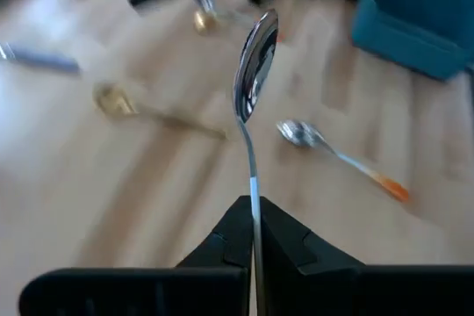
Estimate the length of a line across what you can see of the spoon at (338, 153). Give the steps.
Real size ≈ 17.7 cm
Opposite edges: (279, 122), (407, 190)
Apparent size = √((407 - 279)² + (190 - 122)²) = 145 px
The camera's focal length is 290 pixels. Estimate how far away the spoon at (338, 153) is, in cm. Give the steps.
Distance from the camera = focal length × real size / apparent size = 290 × 17.7 / 145 = 35.4 cm
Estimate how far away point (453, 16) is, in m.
0.471
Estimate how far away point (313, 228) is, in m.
0.305
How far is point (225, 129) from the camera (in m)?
0.358
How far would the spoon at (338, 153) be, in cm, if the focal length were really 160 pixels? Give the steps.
Distance from the camera = focal length × real size / apparent size = 160 × 17.7 / 145 = 19.5 cm
